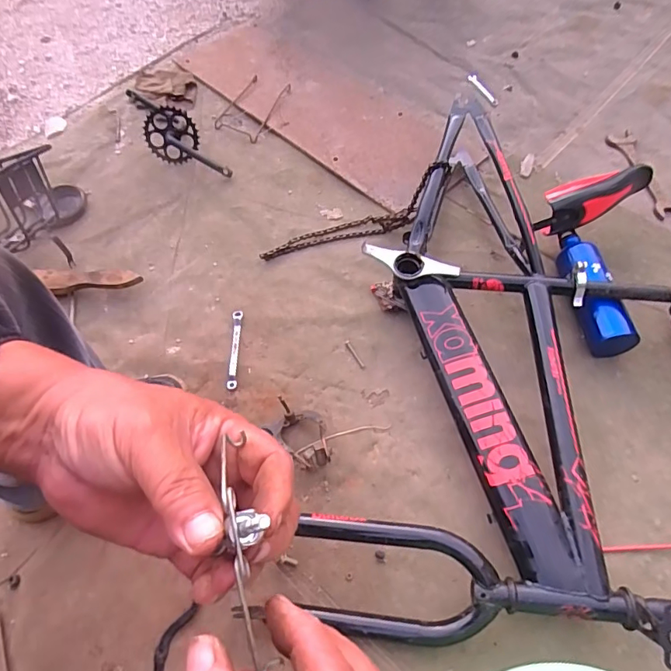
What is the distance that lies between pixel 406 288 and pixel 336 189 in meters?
0.302

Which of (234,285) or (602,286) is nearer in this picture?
(602,286)

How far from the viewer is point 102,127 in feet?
3.483

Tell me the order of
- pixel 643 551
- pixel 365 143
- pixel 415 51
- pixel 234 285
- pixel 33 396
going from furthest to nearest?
pixel 415 51 → pixel 365 143 → pixel 234 285 → pixel 643 551 → pixel 33 396

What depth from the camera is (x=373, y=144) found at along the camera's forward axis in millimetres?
997

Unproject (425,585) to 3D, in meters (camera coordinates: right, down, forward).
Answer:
(0.114, 0.319, 0.621)

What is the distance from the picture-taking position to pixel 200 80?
1.098 m

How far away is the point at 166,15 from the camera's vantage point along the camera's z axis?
1.268 m

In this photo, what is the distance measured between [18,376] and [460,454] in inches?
23.06

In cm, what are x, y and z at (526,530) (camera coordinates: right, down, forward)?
(23.1, 23.5, 59.0)

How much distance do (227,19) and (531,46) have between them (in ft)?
2.441

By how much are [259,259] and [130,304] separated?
23.3 cm

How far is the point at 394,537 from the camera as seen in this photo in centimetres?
59.0

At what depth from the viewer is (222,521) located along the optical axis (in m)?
0.201

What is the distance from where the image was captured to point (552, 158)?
965 mm

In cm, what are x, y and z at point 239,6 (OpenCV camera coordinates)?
(-24.3, -83.3, 124.2)

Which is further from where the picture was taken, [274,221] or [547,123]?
[547,123]

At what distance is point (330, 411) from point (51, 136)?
90.0 centimetres

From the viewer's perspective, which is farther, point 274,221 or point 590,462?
point 274,221

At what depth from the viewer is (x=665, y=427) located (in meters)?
0.718

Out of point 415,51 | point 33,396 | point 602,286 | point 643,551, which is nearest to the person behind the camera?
point 33,396

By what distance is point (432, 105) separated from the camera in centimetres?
103.4

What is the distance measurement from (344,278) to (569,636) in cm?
59.8
